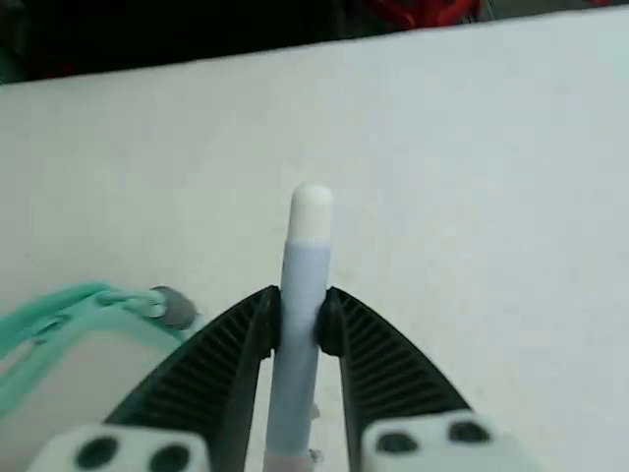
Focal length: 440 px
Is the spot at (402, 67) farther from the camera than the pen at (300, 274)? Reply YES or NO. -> YES
